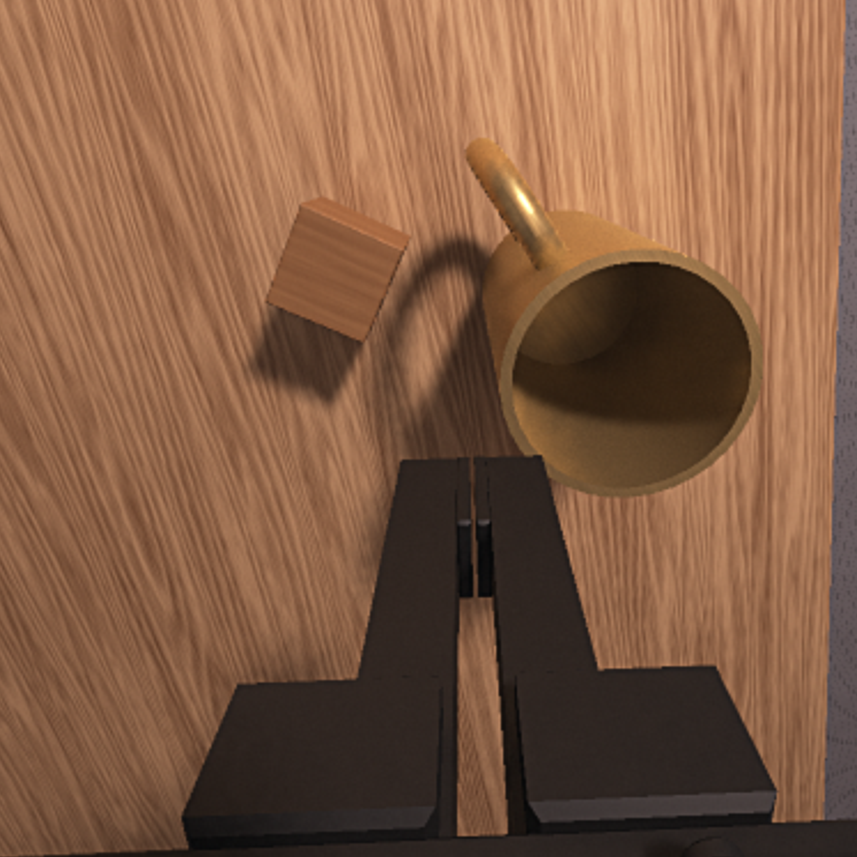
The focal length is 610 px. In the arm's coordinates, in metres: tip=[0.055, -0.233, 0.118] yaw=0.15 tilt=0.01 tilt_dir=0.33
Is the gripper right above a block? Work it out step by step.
Block: at (336, 267)
Where the gripper would land: (463, 317)
Error right in the image ≈ -0.043 m
Error up in the image ≈ 0.029 m
Image right, in the arm's axes = (cos(yaw), sin(yaw)) = (cos(0.15), sin(0.15)) = (0.989, 0.149)
Image up, in the arm's axes = (-sin(yaw), cos(yaw)) = (-0.149, 0.989)
Move = error right · image right + error up · image up = -0.043 · (0.989, 0.149) + 0.029 · (-0.149, 0.989) = (-0.047, 0.022) m
New position = tip + move = (0.055, -0.233) + (-0.047, 0.022) = (0.008, -0.211) m
Distance to move = √((-0.047)² + 0.022²) = 0.052 m
Lined up (within 0.02 m)? 0.052 ≥ 0.02, so no
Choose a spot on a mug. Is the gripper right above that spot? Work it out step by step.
Mug: at (610, 345)
Where the gripper would land: (463, 317)
Error right in the image ≈ 0.062 m
Error up in the image ≈ -0.013 m
Image right, in the arm's axes = (cos(yaw), sin(yaw)) = (cos(0.15), sin(0.15)) = (0.989, 0.149)
Image up, in the arm's axes = (-sin(yaw), cos(yaw)) = (-0.149, 0.989)
Move = error right · image right + error up · image up = 0.062 · (0.989, 0.149) + (-0.013) · (-0.149, 0.989) = (0.063, -0.004) m
New position = tip + move = (0.055, -0.233) + (0.063, -0.004) = (0.118, -0.237) m
Distance to move = √(0.063² + (-0.004)²) = 0.063 m
Lined up (within 0.02 m)? 0.063 ≥ 0.02, so no
